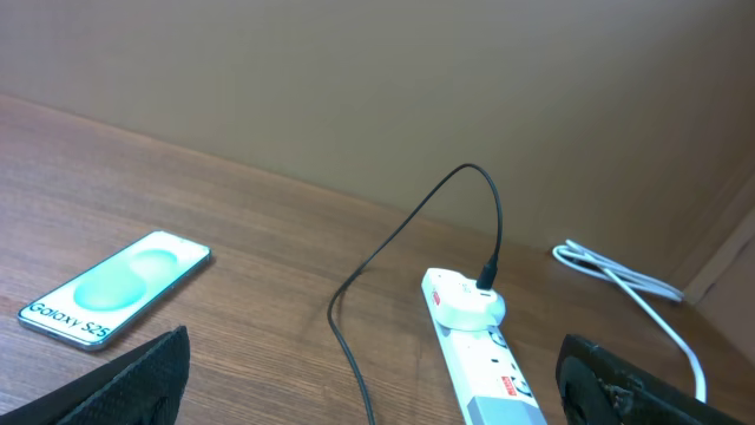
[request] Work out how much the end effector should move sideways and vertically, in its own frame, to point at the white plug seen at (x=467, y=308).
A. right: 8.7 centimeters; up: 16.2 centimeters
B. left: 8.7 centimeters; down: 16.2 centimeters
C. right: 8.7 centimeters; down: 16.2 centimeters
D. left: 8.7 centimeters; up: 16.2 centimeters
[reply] C.
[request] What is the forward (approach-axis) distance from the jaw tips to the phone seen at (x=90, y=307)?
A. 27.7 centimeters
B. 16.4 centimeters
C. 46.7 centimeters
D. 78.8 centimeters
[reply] B.
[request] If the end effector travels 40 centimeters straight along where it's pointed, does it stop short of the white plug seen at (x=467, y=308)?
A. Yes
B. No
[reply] B.
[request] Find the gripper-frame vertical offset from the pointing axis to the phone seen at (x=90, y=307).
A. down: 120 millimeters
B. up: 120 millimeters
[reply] A.
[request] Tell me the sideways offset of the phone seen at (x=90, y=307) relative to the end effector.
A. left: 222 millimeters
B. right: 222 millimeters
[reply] A.
